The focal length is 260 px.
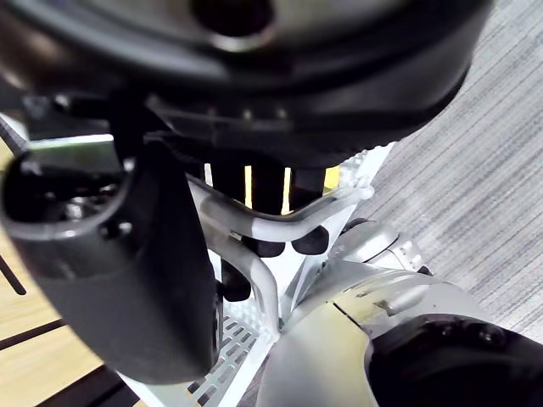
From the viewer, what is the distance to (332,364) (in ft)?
0.44

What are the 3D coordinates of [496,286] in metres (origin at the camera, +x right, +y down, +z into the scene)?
(0.488, 0.175, 0.563)

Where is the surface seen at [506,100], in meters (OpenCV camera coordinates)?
(0.492, -0.228, 0.542)

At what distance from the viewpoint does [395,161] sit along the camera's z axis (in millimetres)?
597

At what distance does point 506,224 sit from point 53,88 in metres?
0.74

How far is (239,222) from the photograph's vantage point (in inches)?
3.29

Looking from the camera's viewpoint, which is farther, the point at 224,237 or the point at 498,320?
the point at 498,320

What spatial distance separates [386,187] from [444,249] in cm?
18.9

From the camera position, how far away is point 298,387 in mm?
131

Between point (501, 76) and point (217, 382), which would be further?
point (501, 76)

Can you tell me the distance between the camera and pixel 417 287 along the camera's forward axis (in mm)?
171

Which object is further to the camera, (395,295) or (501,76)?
(501,76)

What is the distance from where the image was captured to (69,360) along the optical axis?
404mm

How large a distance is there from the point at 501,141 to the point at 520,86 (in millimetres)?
120

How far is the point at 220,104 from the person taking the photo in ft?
0.15

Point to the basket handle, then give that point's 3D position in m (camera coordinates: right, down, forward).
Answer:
(288, 223), at (0.004, 0.006, 0.089)

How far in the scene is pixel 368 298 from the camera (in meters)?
0.17

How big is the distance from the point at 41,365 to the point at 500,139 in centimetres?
93.2
